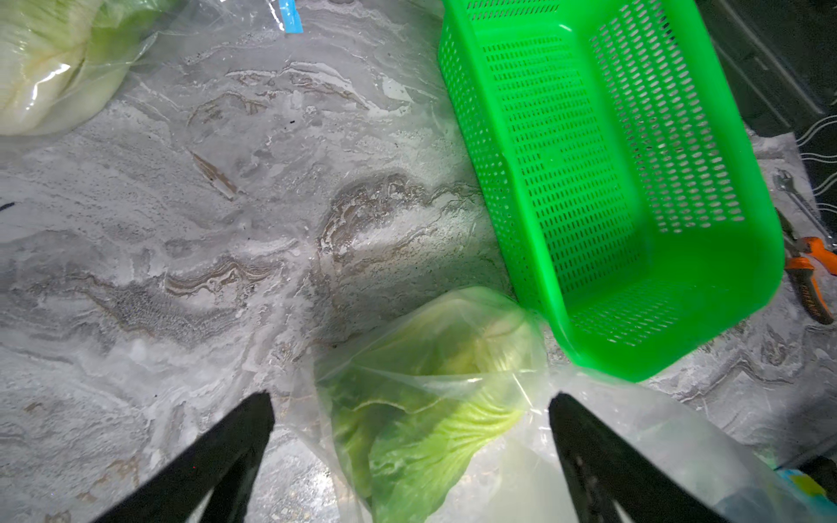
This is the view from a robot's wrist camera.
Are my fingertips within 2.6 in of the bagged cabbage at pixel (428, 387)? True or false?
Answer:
False
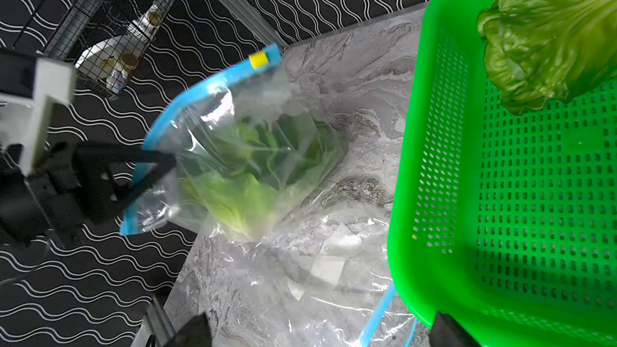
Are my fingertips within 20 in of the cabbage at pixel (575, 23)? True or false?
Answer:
True
